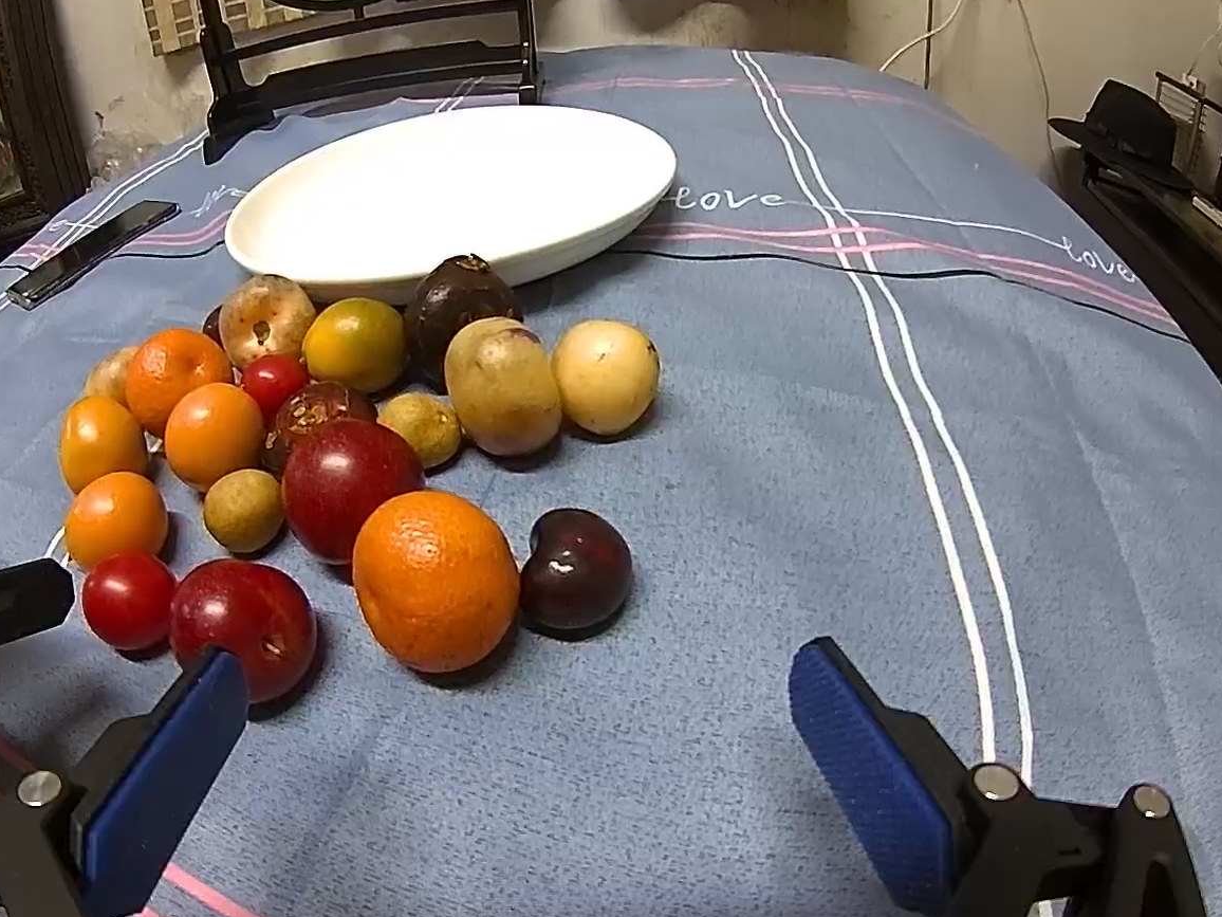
Question: If the black phone and the tan fruit near (498, 374) were towed in a line straight toward the camera, would the tan fruit near (498, 374) be in front?
Answer: yes

Question: Suppose someone insists the black phone is not farther from the camera than the tan fruit near (498, 374). Are they wrong or right?
Answer: wrong

Question: If the photo were rotated 180 degrees, which side of the black phone would the tan fruit near (498, 374) be on, right or left?
Answer: left

Question: If x-coordinates increased from the right edge toward the left edge, would the black phone have a lower x-coordinate than the tan fruit near (498, 374)?
Answer: no

